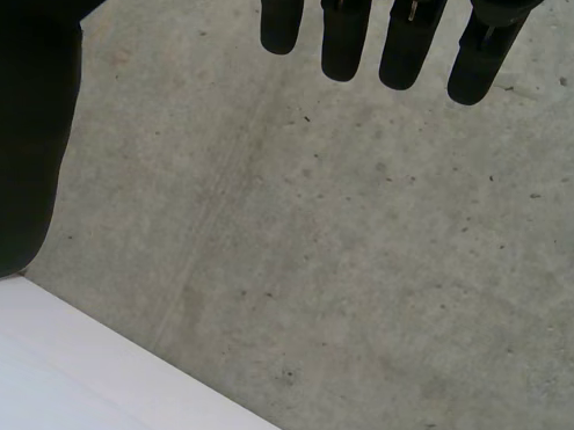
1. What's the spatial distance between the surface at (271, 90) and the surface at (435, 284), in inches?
14.3 in
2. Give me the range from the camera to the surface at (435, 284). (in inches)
Close to 24.8 in.
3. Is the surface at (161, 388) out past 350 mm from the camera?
Yes
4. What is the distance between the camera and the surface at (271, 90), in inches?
The surface at (271, 90) sits about 27.2 in away.
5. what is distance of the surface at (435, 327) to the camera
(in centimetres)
Close to 62.6 cm.
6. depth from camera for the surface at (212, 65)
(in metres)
About 0.710 m from the camera.
